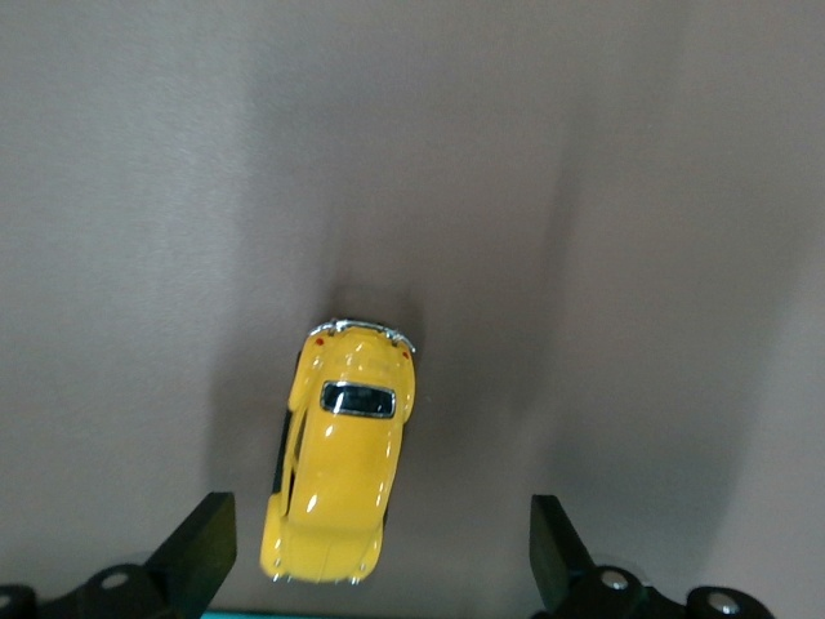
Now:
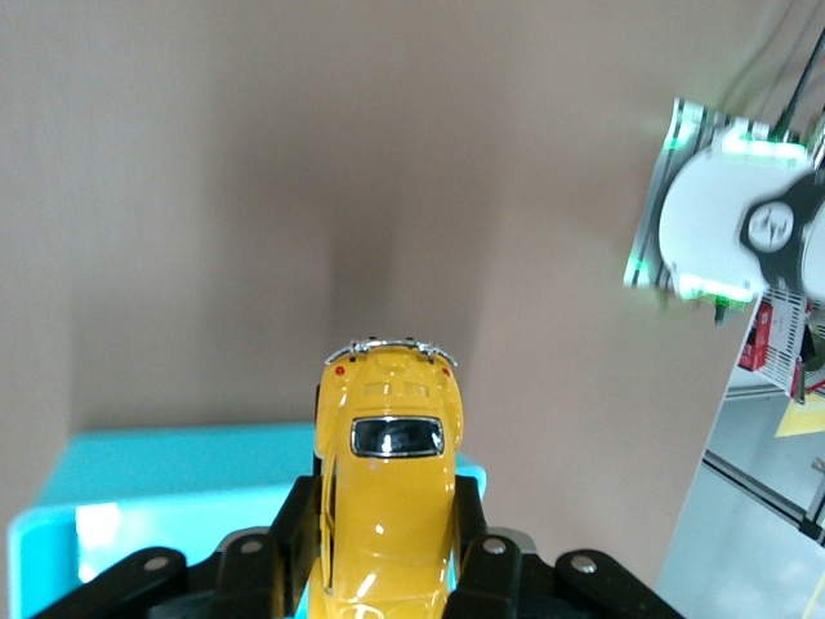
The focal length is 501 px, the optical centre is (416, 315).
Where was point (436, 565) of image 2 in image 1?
moved
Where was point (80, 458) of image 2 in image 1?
out of view
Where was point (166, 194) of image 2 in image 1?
[193, 158]
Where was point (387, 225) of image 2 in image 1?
[620, 274]
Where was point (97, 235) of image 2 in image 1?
[42, 227]
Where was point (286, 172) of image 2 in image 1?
[439, 141]
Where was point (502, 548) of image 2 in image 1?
on the gripper
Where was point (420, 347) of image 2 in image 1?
moved
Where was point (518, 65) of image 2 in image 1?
out of view
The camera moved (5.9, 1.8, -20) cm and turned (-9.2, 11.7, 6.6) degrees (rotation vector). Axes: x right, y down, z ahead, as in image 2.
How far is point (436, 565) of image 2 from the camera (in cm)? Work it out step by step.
Match in image 1: it moved, so can't triangulate
Estimated depth ≈ 14.1 cm
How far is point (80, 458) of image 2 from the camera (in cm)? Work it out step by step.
Match in image 1: out of view, so can't triangulate
Estimated depth ≈ 31.2 cm
